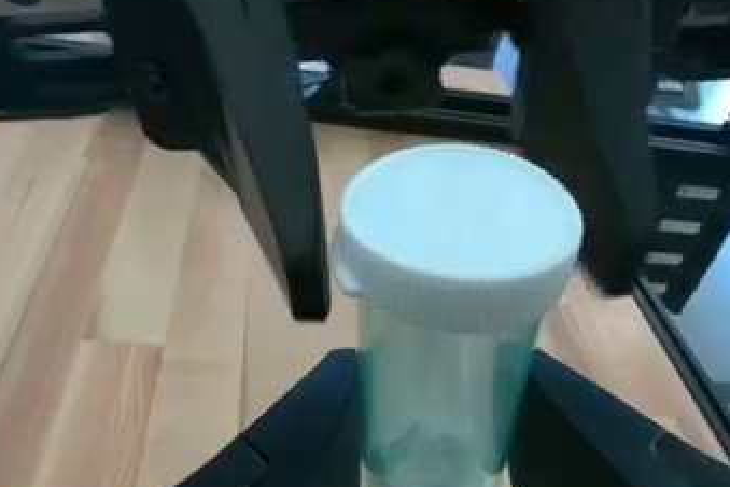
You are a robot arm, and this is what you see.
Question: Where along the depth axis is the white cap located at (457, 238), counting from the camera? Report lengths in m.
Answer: 0.071 m

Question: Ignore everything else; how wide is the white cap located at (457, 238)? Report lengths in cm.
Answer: 2.4 cm

